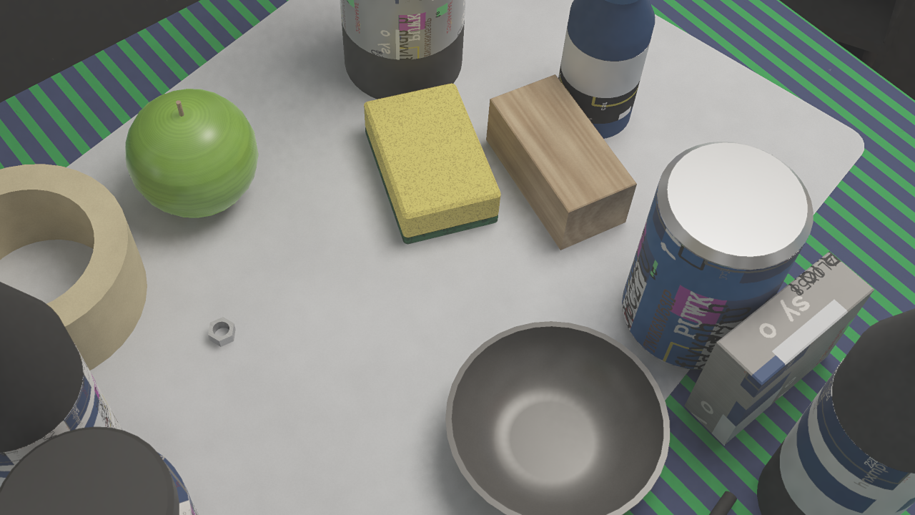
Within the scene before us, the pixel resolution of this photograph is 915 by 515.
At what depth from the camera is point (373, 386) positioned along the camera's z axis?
0.57 metres

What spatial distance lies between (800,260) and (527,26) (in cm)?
23.6

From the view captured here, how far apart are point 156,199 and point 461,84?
20.9 centimetres

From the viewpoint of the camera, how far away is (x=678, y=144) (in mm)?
664

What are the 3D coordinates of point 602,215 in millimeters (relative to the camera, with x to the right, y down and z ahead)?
(82, -24, 608)

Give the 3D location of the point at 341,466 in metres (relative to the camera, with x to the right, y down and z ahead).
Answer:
(-0.059, 0.106, 0.543)

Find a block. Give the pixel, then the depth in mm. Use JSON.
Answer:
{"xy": [559, 162], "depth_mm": 604}

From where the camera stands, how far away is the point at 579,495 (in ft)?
1.75

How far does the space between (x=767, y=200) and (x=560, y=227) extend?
0.13 metres

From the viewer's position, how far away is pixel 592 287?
1.988 feet

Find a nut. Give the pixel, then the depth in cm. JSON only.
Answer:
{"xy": [221, 325], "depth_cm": 58.0}

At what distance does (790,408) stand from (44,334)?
0.38m

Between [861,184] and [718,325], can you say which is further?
[861,184]

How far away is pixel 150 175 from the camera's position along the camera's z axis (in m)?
0.57

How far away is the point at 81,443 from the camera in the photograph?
0.41 metres

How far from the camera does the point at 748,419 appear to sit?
0.55m

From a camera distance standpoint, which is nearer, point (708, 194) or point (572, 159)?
point (708, 194)

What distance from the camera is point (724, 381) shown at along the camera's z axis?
0.52m

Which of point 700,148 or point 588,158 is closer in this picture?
point 700,148
